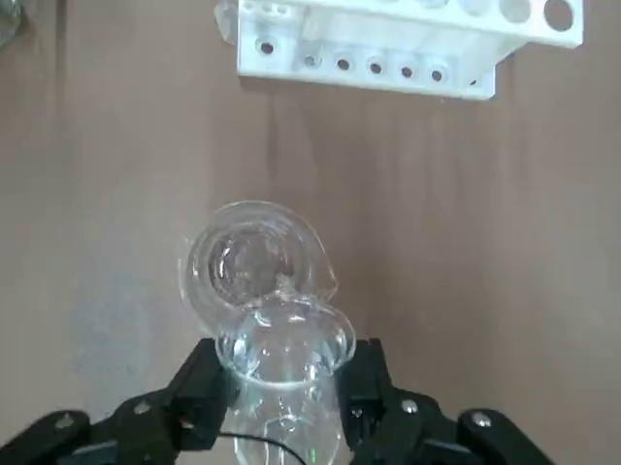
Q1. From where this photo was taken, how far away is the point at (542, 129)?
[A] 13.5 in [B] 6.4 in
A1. [A]

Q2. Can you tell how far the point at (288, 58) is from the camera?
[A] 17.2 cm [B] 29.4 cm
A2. [B]

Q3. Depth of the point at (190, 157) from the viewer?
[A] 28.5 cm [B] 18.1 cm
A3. [A]

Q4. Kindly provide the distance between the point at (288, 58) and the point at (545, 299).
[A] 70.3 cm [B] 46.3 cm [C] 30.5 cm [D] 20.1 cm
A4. [C]

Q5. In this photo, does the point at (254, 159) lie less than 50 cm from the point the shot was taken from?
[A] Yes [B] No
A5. [A]

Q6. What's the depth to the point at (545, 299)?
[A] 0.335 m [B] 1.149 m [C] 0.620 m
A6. [A]

